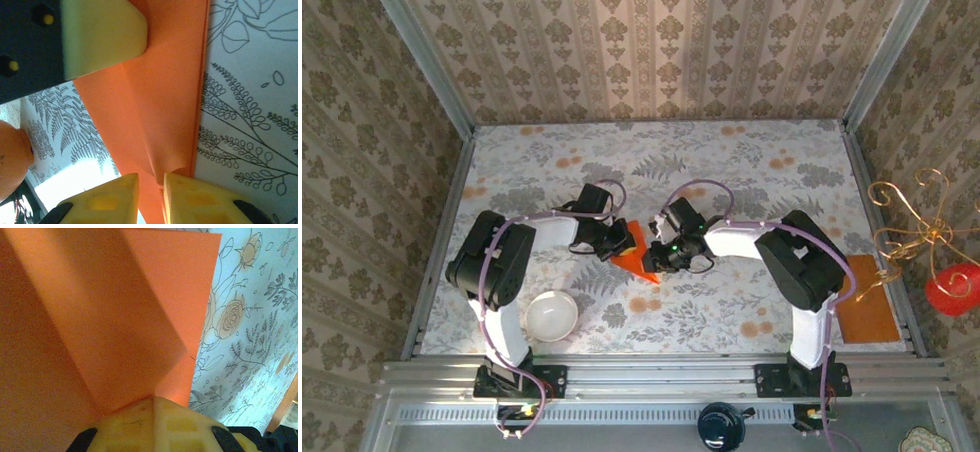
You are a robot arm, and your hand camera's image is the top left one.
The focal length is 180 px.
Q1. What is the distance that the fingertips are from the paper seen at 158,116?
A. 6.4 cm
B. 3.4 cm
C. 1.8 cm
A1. B. 3.4 cm

